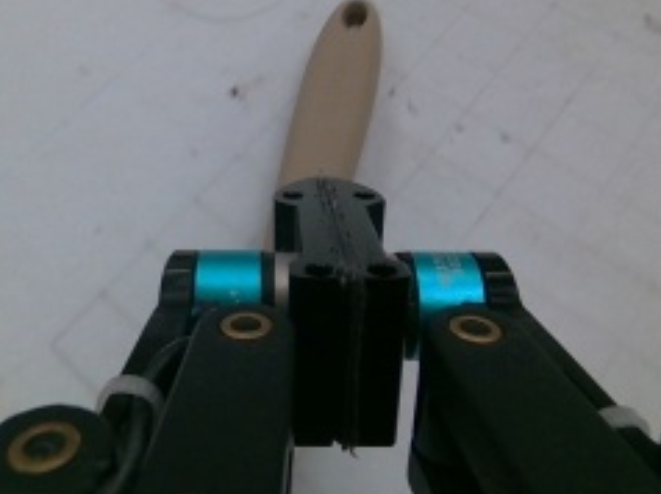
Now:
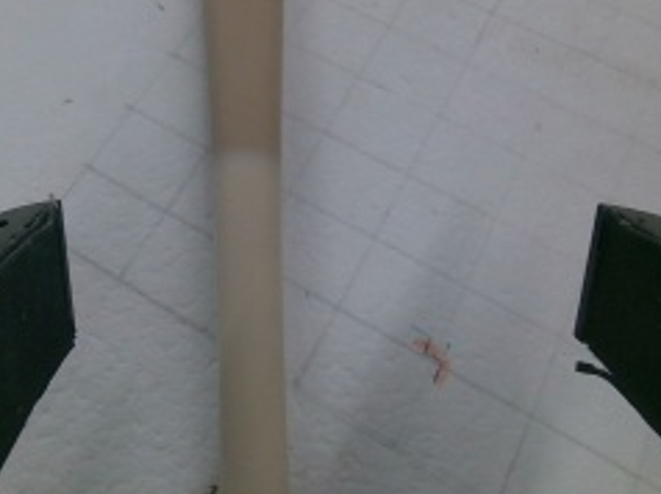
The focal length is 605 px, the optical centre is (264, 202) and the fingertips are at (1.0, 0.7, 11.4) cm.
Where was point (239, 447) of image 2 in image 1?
out of view
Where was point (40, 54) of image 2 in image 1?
[85, 183]
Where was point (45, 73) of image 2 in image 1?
[86, 201]
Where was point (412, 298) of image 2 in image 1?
[364, 472]
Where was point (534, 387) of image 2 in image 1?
out of view
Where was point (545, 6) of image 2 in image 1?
[554, 192]
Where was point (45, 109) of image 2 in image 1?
[79, 234]
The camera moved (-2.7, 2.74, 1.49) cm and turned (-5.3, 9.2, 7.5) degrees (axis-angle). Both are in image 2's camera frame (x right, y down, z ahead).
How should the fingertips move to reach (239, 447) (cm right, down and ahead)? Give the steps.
In image 1: out of view, so can't triangulate
Depth: about 12.3 cm
Right of the camera = (x - centre x) * depth / focal length = (239 - 264) * 12.3 / 605 = -0.5 cm
Down from the camera = (y - centre y) * depth / focal length = (447 - 202) * 12.3 / 605 = 5.0 cm
From the fingertips = (right, down, depth) - fingertips = (-0.5, 5.0, 12.3) - (1.0, 0.7, 11.4) = (-1.5, 4.3, 0.9) cm
Between the fingers? no
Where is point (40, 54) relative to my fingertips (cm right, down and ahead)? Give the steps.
In image 1: (85, 183)
Lens distortion: small
Without the rotation = (85, 183) rotated by (5.3, -9.2, -7.5) degrees = (-33, 156)
Shift in y = 156 - 54 = 102 px
Pixels from centre = 156 - 202 = -46 px
Depth = (focal length * move down - pixels from centre * move ahead) / shift = (605 * 2.74 - (-46) * 1.49) / 102 = (1657.7 - (-68.54)) / 102 = 1726.24 / 102 = 16.9 cm
Right of the camera = (x - centre x) * depth / focal length = (40 - 264) * 16.9 / 605 = -6.3 cm
Down from the camera = (y - centre y) * depth / focal length = (54 - 202) * 16.9 / 605 = -4.1 cm
From the fingertips = (right, down, depth) - fingertips = (-6.3, -4.1, 16.9) - (1.0, 0.7, 11.4) = (-7.3, -4.8, 5.5) cm
Between the fingers? no
